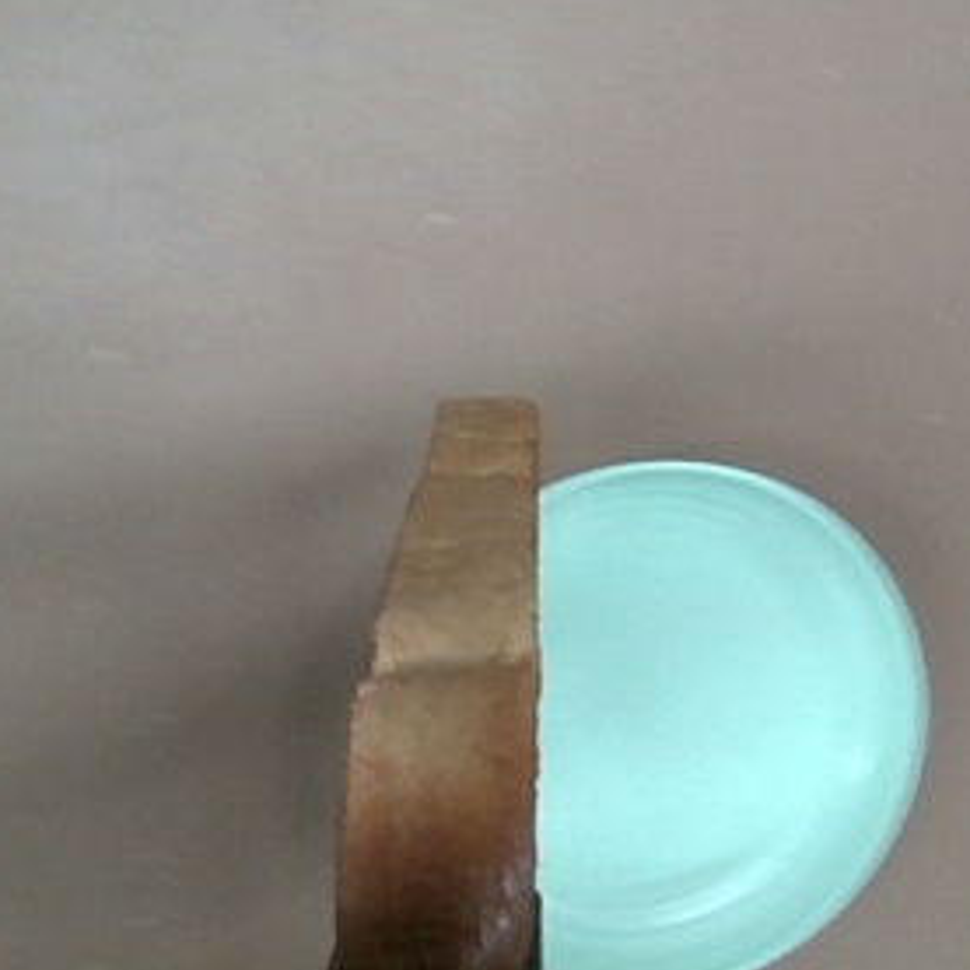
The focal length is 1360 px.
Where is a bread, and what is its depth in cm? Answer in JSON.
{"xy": [439, 772], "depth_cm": 13.2}
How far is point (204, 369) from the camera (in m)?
0.457
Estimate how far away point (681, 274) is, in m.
0.481
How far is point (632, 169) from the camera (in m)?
0.473
